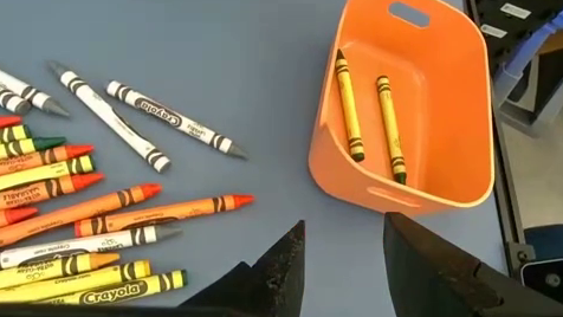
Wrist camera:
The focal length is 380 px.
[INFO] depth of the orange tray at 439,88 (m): 0.288
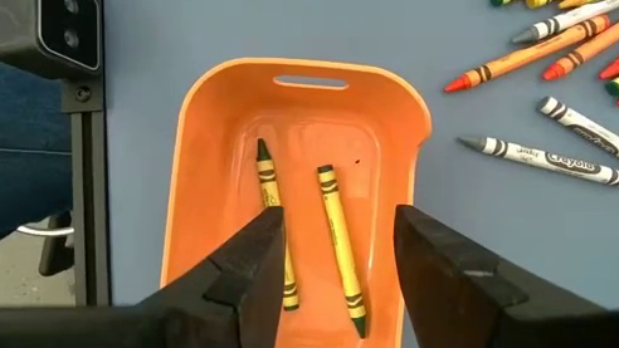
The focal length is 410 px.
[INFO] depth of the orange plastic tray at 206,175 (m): 0.196
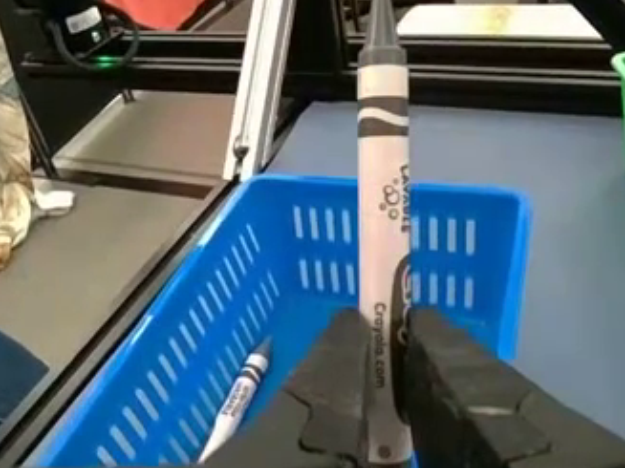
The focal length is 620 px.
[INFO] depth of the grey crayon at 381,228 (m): 0.102
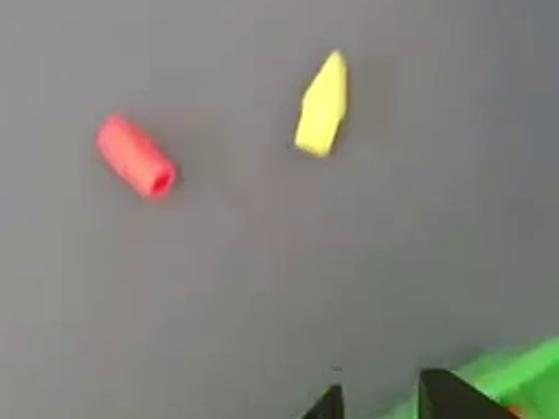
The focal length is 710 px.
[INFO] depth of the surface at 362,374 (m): 0.207
